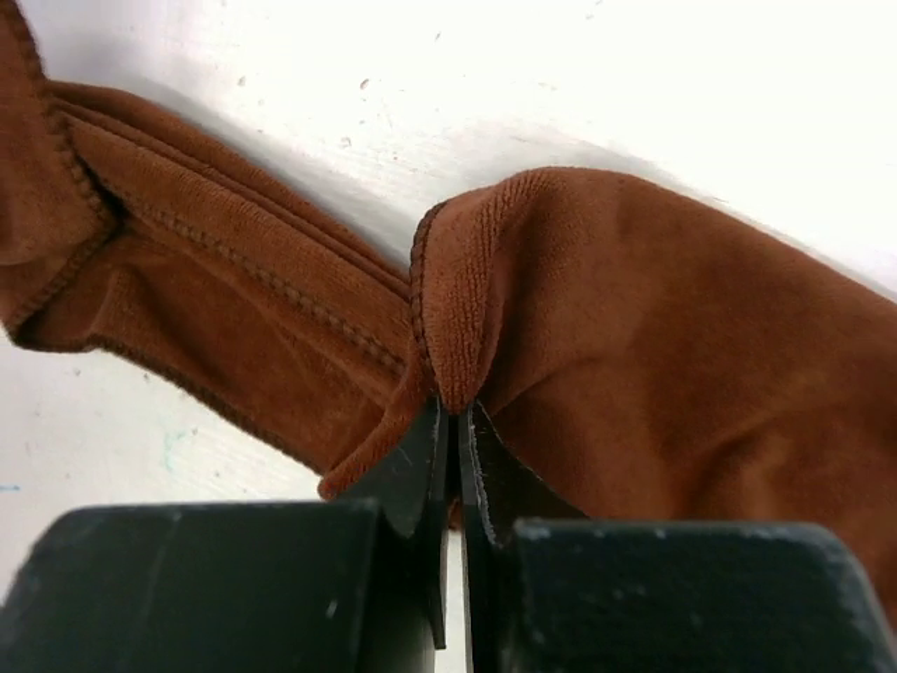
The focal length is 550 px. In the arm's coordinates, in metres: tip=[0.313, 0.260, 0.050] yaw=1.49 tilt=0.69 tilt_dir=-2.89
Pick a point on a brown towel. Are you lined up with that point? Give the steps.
Brown towel: at (674, 365)
Going straight down, the gripper lands at: (482, 377)
Error right in the picture ≈ 0.058 m
Error up in the picture ≈ 0.009 m
Picture right, in the arm's axes = (cos(yaw), sin(yaw)) = (cos(1.49), sin(1.49)) = (0.081, 0.997)
Picture up, in the arm's axes = (-sin(yaw), cos(yaw)) = (-0.997, 0.081)
Move = error right · picture right + error up · picture up = 0.058 · (0.081, 0.997) + 0.009 · (-0.997, 0.081) = (-0.004, 0.059) m
Target = tip + move = (0.313, 0.260) + (-0.004, 0.059) = (0.309, 0.319) m
Distance to move = √((-0.004)² + 0.059²) = 0.059 m
Lined up (within 0.02 m)? 0.059 ≥ 0.02, so no
